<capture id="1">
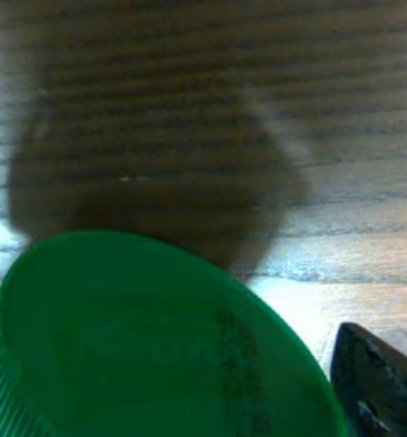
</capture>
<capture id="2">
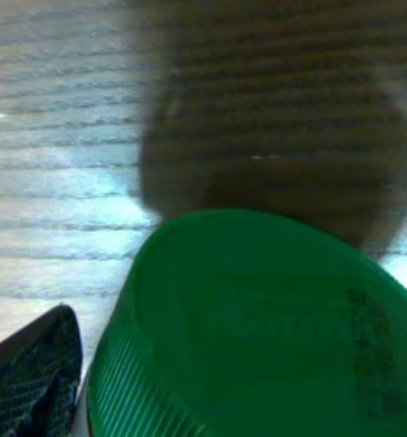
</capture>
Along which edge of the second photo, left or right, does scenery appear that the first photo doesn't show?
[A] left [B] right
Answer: [A]
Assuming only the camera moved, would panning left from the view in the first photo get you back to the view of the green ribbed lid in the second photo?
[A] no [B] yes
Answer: [B]
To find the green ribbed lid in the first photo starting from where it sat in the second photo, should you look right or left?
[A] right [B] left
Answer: [B]
